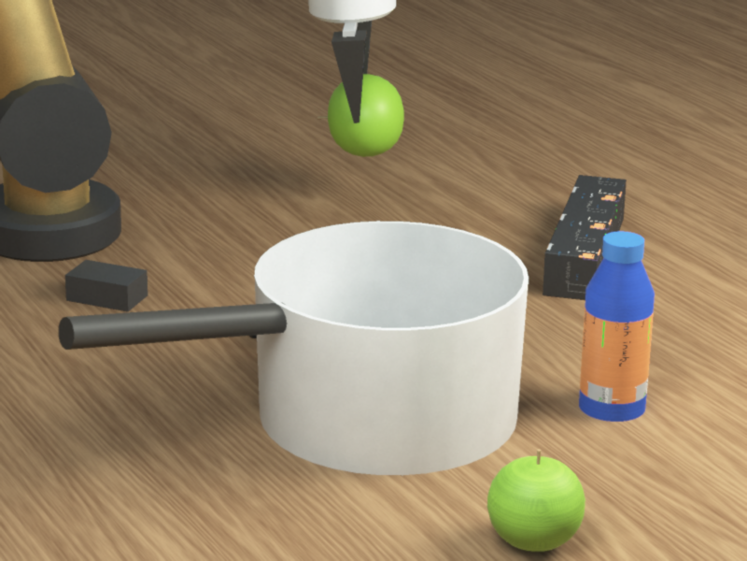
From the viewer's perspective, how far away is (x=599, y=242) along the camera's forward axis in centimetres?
171.4

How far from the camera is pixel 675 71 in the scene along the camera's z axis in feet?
7.537

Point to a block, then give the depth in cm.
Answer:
(106,285), 166.2 cm

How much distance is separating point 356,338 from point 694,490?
26.2cm

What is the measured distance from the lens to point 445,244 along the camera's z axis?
1.544 metres

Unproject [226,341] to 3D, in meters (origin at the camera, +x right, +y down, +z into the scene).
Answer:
(-0.119, 0.050, 1.615)

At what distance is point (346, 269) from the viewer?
1.557 metres

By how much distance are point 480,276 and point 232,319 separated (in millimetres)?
241

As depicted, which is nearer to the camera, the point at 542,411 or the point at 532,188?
the point at 542,411

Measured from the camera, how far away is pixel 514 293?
1492mm

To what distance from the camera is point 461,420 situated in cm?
141.5

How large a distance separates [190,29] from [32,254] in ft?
2.396

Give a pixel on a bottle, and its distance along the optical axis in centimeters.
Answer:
(617, 332), 146.8 centimeters

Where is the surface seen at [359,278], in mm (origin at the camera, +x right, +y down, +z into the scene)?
(-11, -2, 1563)

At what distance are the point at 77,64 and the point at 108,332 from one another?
3.365 feet

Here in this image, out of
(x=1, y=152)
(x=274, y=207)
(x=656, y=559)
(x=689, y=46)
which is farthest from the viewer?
(x=689, y=46)

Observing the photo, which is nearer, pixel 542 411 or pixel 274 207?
pixel 542 411

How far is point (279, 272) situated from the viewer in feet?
4.957

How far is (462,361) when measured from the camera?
1.394 m
